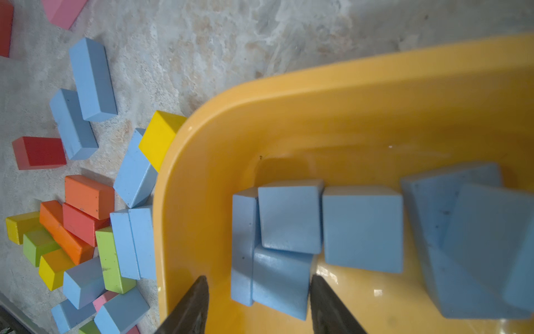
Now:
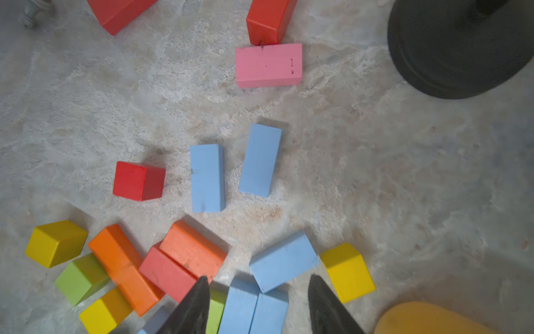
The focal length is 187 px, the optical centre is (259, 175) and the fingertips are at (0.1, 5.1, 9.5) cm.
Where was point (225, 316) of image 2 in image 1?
[116, 241]
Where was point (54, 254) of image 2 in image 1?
[18, 233]
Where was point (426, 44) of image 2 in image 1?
out of view
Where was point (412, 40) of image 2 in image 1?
out of view
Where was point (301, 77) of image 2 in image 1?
out of view
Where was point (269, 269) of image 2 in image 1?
[124, 180]
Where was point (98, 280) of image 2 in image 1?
[43, 243]
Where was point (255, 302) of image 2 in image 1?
[128, 218]
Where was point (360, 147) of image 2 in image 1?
[161, 2]
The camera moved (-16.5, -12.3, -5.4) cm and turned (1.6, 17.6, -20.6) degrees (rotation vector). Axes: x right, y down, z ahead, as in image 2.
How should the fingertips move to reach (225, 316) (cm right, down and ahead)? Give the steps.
In image 1: (116, 241)
Lens distortion: small
With the camera's turn undone = (116, 241) rotated by (-1.6, -17.6, 20.6) degrees = (-35, 184)
Parallax in x = -35 - 225 = -260 px
Pixels from centre = -35 - 259 = -294 px
Depth = (focal length * move right - pixels from centre * move ahead) / parallax = (187 * (-16.5) - (-294) * (-5.4)) / (-260) = (-3085.5 - 1587.6) / (-260) = -4673.1 / (-260) = 18.0 cm
Right of the camera ≈ -3.2 cm
Down from the camera ≈ 12.5 cm
Offset = (right, down, depth) - fingertips = (-3.2, 12.5, 18.0) - (0.1, 5.1, 9.5) = (-3.3, 7.4, 8.5) cm
Between the fingers? no
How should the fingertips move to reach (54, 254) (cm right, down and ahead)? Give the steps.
In image 1: (18, 233)
Lens distortion: small
With the camera's turn undone = (18, 233) rotated by (-1.6, -17.6, 20.6) degrees = (-266, 111)
Parallax in x = -266 - 54 = -320 px
Pixels from centre = -266 - 259 = -525 px
Depth = (focal length * move right - pixels from centre * move ahead) / parallax = (187 * (-16.5) - (-525) * (-5.4)) / (-320) = (-3085.5 - 2835) / (-320) = -5920.5 / (-320) = 18.5 cm
Right of the camera ≈ -20.3 cm
Down from the camera ≈ 7.2 cm
Offset = (right, down, depth) - fingertips = (-20.3, 7.2, 18.5) - (0.1, 5.1, 9.5) = (-20.4, 2.1, 9.0) cm
Between the fingers? no
